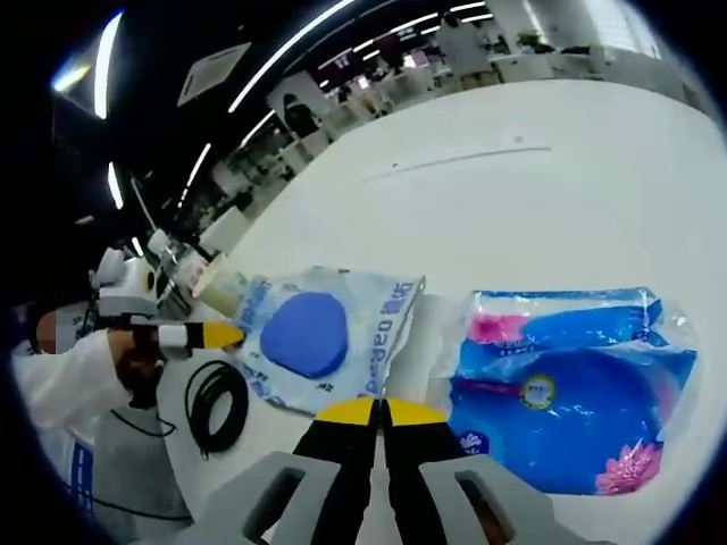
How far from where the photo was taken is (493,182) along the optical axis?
0.214 m

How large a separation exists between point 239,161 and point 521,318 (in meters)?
5.269

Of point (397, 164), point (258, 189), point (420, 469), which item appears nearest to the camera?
point (420, 469)

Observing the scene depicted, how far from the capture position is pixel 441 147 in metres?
0.332

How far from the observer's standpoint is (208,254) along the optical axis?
69.9cm

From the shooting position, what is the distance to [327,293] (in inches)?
8.21

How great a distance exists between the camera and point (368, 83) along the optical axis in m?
2.643

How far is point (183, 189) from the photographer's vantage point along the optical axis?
3.447 metres

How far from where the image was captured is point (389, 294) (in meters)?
0.168

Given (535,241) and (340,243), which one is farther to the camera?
(340,243)

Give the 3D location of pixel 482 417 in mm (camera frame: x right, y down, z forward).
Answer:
(51, 64, 93)

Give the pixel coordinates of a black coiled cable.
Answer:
[217, 404]

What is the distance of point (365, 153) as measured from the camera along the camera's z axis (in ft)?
1.681

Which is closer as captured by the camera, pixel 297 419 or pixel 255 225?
pixel 297 419

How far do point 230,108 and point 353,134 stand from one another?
4.564 m

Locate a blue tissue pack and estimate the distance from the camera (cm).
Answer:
(568, 386), 7.6 cm

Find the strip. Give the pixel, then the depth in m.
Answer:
[483, 154], 0.258 m

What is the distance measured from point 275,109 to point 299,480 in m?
5.236

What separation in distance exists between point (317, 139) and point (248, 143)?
1.891 metres

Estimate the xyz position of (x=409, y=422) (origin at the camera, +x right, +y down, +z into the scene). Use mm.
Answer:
(14, 54, 82)

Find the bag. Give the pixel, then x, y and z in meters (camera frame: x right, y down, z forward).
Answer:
[324,335], at (-0.039, 0.041, 0.181)
